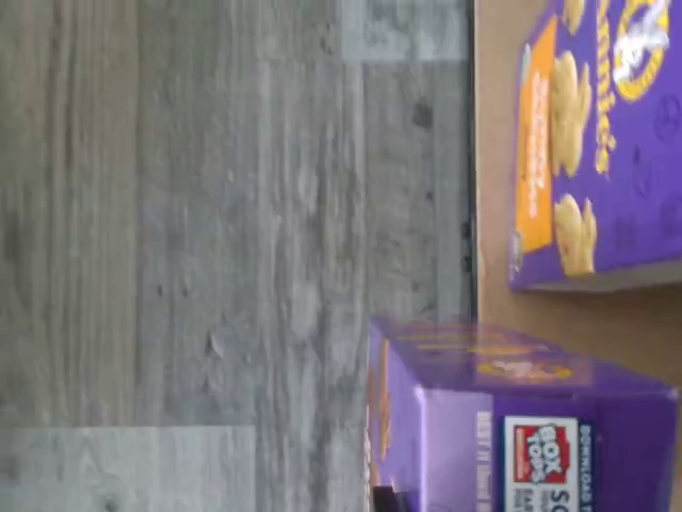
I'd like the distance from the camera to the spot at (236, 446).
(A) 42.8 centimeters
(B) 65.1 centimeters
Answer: (A) 42.8 centimeters
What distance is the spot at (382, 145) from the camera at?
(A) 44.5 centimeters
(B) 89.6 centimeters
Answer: (A) 44.5 centimeters
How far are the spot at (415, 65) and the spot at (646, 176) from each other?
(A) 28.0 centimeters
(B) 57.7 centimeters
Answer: (A) 28.0 centimeters
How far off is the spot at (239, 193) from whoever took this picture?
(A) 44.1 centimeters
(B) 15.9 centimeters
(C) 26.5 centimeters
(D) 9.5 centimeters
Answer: (A) 44.1 centimeters
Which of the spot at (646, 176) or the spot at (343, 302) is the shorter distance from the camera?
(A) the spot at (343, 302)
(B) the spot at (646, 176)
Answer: (B) the spot at (646, 176)
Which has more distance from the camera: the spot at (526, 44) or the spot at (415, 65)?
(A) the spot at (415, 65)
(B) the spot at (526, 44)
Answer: (A) the spot at (415, 65)
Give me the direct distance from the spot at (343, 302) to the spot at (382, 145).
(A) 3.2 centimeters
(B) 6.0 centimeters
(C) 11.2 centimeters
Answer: (C) 11.2 centimeters
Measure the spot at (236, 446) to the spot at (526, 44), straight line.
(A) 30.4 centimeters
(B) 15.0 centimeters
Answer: (A) 30.4 centimeters
